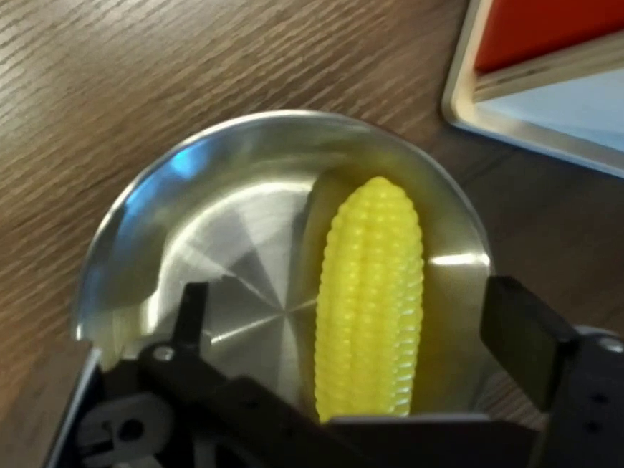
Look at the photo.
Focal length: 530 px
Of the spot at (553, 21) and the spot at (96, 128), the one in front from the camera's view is the spot at (553, 21).
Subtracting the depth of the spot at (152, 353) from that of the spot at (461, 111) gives 8.0 centimetres.
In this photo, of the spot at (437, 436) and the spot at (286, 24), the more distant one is the spot at (286, 24).
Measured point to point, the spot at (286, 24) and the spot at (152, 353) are 12.9 centimetres apart.
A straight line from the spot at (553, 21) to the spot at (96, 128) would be 14.5 centimetres long.
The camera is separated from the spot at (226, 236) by 18.8 centimetres.
